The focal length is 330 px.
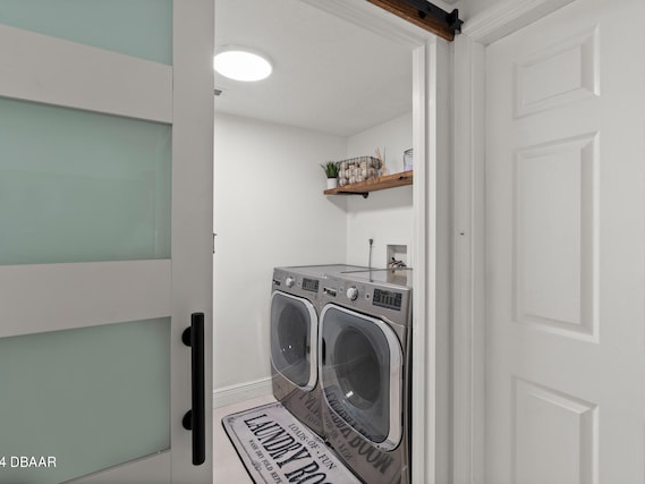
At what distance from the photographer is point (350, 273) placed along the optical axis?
2.20 m

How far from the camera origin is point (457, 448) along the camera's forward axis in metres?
1.31

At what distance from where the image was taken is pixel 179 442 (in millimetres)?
807

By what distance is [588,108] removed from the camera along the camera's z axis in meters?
1.02

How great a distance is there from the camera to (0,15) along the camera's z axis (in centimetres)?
65

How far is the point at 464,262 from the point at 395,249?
1.37m

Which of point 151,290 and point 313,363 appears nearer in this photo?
point 151,290

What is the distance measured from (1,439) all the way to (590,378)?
1497 mm

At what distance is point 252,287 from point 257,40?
1.78 metres

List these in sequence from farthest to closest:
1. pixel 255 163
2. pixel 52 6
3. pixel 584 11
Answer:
pixel 255 163
pixel 584 11
pixel 52 6

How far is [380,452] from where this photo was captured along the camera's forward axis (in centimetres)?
161

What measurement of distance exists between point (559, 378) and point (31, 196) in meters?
1.54

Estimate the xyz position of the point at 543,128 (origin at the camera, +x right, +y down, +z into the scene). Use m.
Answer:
(0.76, -0.39, 1.13)

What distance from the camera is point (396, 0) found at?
44.4 inches

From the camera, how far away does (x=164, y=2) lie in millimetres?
806

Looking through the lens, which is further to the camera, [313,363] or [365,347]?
[313,363]

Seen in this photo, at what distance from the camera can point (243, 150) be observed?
8.82ft

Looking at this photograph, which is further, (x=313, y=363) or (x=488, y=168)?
(x=313, y=363)

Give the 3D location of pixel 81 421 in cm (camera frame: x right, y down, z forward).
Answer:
(-52, 39, 72)

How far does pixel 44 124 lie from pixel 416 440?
157 cm

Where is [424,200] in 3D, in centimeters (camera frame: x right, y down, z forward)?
(41, -17, 134)

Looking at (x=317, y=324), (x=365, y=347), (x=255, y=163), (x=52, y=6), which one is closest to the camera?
(x=52, y=6)

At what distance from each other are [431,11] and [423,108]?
0.33 metres
